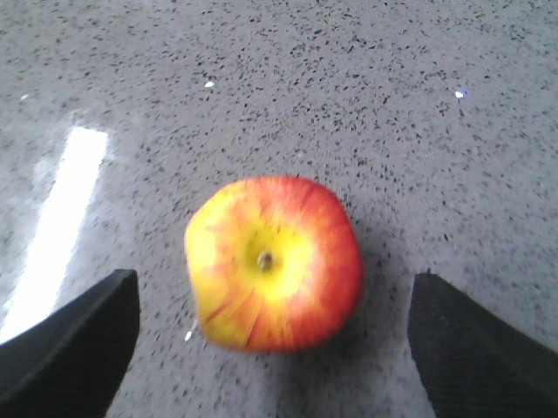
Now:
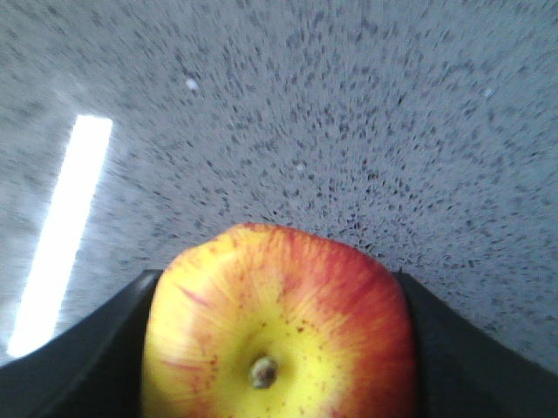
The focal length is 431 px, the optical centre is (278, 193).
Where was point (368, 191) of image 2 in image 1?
[358, 175]
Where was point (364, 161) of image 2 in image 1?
[355, 150]
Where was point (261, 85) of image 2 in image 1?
[269, 87]
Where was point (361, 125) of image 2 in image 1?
[352, 121]
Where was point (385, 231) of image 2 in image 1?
[373, 209]
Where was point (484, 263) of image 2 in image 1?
[457, 237]
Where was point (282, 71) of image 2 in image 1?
[287, 76]
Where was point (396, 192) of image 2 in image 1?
[382, 176]
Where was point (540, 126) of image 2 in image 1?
[502, 124]
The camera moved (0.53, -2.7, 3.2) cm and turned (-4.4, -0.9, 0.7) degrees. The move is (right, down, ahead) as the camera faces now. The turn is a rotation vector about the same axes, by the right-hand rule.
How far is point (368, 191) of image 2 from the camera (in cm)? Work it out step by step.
Match in image 1: (358, 175)
Lens distortion: small
Without the rotation = (358, 175) rotated by (4.4, 0.9, -0.7) degrees = (365, 141)
Shift in y = 141 − 191 = -50 px
Pixels from centre = 141 − 193 = -52 px
Depth = (focal length × move down − pixels from centre × move ahead) / shift = (431 × (-2.7) − (-52) × 3.2) / (-50) = (-1163.7 − (-166.4)) / (-50) = -997.3 / (-50) = 19.9 cm
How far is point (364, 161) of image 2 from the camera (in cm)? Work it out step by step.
Match in image 1: (355, 150)
Lens distortion: small
Without the rotation = (355, 150) rotated by (4.4, 0.9, -0.7) degrees = (362, 115)
Shift in y = 115 − 161 = -46 px
Pixels from centre = 115 − 193 = -78 px
Depth = (focal length × move down − pixels from centre × move ahead) / shift = (431 × (-2.7) − (-78) × 3.2) / (-46) = (-1163.7 − (-249.6)) / (-46) = -914.1 / (-46) = 19.9 cm
